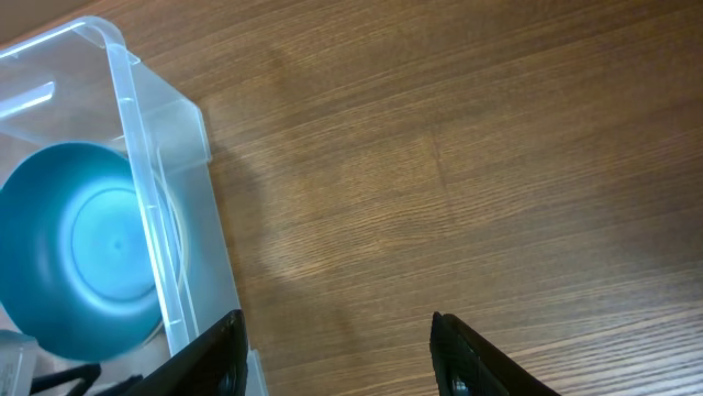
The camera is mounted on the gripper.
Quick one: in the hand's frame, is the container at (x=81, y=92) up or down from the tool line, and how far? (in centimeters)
The TCP, moving up or down in the gripper's frame to center on the container at (x=81, y=92), needs to go 2.4 centimeters up.
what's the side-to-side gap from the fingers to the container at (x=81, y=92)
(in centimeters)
24.5 centimeters left.
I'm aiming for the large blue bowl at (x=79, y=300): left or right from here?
I'm going with left.
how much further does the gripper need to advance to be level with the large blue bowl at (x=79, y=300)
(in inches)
Something like 8.3 inches.
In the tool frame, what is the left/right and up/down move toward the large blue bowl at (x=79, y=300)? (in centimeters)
Move the gripper 27.7 centimeters left and 17.6 centimeters down.
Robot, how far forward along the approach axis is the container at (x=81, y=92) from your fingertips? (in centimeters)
About 25.8 centimeters.
